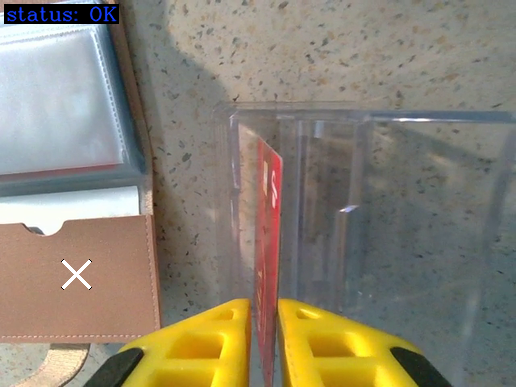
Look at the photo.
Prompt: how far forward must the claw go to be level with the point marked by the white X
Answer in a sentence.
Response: I'd say 1.9 inches.

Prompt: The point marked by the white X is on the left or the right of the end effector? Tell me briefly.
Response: Left.

